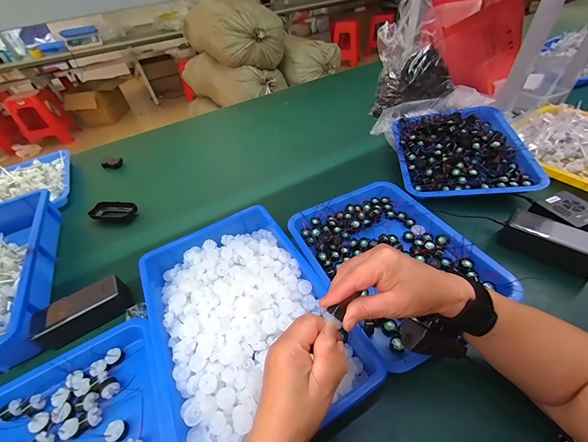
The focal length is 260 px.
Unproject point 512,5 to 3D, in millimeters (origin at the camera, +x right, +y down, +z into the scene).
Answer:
(675, -663, 805)

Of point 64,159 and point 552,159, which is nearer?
point 552,159

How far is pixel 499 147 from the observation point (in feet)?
1.92

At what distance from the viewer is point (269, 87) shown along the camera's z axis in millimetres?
1935

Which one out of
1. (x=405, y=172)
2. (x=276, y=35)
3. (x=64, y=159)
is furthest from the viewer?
(x=276, y=35)

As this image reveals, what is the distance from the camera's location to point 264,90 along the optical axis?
1.93 m

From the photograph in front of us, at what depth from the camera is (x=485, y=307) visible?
0.843 ft

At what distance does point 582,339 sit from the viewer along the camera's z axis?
27.2cm

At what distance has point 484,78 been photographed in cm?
83.7

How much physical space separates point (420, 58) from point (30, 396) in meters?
1.14

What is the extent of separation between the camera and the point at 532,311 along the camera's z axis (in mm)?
280

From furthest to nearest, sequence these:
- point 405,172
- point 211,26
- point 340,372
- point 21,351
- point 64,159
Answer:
point 211,26 → point 64,159 → point 405,172 → point 21,351 → point 340,372

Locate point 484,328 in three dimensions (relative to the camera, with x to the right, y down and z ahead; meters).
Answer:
(0.187, 0.106, 0.257)

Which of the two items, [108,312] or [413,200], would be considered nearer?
[108,312]

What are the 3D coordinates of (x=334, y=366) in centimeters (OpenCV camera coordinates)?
(3.5, 12.7, 22.9)

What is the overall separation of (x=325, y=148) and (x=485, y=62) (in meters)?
0.56

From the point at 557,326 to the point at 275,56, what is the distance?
2.10 meters

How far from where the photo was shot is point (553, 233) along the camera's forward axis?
0.43 meters

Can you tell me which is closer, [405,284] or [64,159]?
[405,284]

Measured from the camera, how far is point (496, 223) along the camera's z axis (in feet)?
1.67

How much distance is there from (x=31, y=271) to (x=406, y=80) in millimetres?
1019

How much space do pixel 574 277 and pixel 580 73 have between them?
97.7 cm

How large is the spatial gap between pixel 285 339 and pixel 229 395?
0.14 metres
